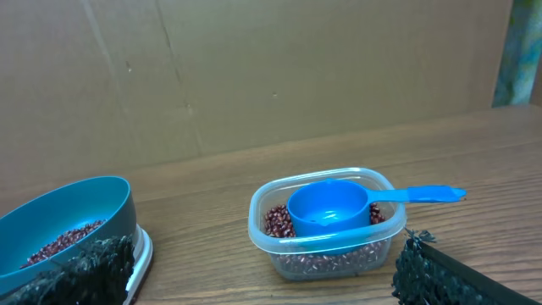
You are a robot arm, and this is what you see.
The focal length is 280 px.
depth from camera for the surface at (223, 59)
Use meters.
From where the picture was taken, the surface at (223, 59) is about 0.566 m away.
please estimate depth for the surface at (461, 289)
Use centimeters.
The camera is separated from the surface at (461, 289) by 6.6 cm.
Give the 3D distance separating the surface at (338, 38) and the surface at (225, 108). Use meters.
Measured point to point, the surface at (338, 38) and the surface at (225, 108) are 0.276 m apart.
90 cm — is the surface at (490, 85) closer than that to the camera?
Yep.
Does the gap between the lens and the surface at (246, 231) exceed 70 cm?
Nope.
